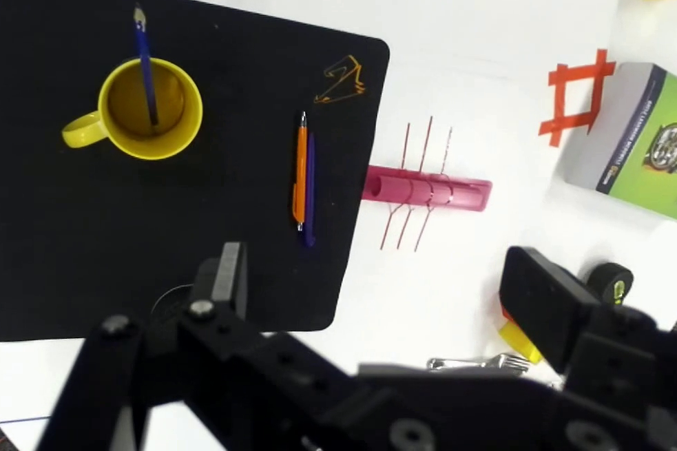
Which is at a greater distance from the camera, the pink holder or the mat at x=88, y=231? Reply in plain English.
Comparing the pink holder with the mat, the object at greater depth is the pink holder.

How far should the jaws open to grab the pink holder, in cm? Reply in plain English.
To fit around the pink holder, the fingers should spread 4.4cm.

How far off is the purple pen from whoever took this picture, in cm? Reply in plain English.
The estimated depth of the purple pen from the camera is 54.8cm.

